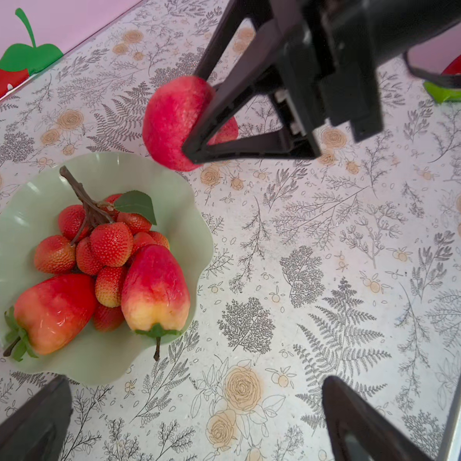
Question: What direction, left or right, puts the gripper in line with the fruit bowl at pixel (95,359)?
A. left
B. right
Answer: A

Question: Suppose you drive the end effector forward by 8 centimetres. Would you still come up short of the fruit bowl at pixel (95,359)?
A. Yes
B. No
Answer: A

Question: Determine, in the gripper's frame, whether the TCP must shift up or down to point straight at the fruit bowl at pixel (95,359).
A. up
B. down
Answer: B

